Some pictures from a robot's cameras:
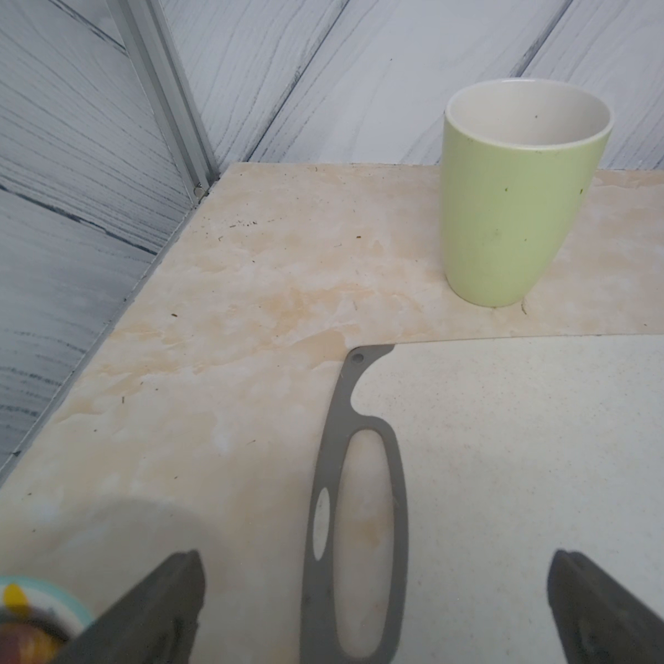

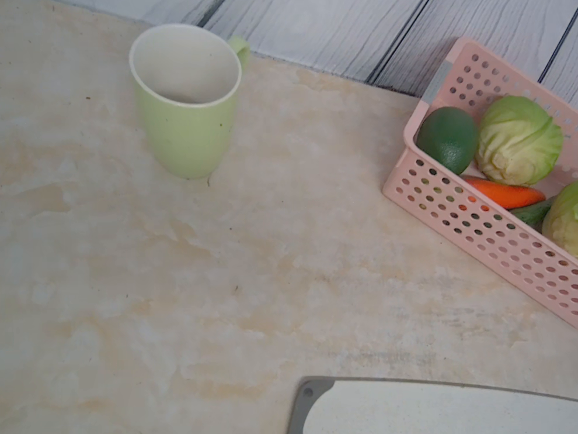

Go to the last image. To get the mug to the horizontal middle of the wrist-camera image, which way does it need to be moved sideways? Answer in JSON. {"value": "right"}
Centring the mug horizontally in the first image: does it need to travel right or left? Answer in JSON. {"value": "left"}
